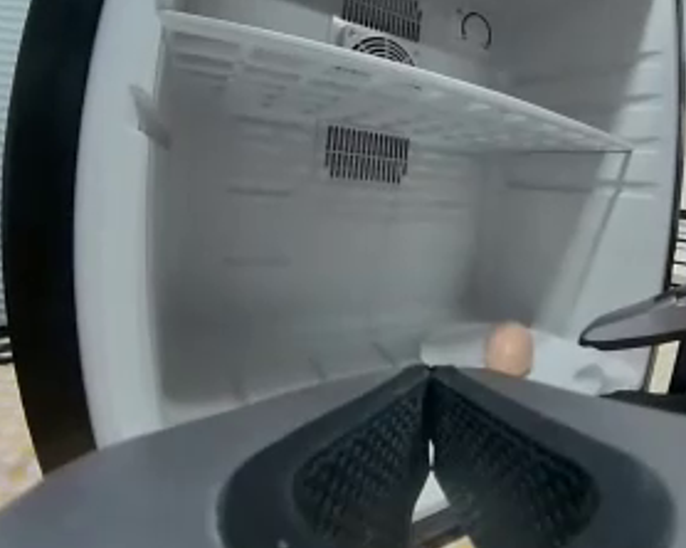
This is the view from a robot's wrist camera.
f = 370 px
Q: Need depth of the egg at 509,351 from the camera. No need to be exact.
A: Estimated at 27 centimetres.
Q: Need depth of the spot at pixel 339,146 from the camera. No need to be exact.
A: Estimated at 33 centimetres.
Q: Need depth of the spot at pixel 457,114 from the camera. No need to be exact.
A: Estimated at 22 centimetres.
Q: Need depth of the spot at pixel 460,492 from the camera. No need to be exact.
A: Estimated at 10 centimetres.
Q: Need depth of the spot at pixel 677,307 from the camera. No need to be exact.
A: Estimated at 18 centimetres.
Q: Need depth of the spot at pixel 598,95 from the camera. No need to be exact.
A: Estimated at 27 centimetres.
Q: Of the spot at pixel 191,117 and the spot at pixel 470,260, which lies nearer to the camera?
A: The spot at pixel 191,117 sits closer.
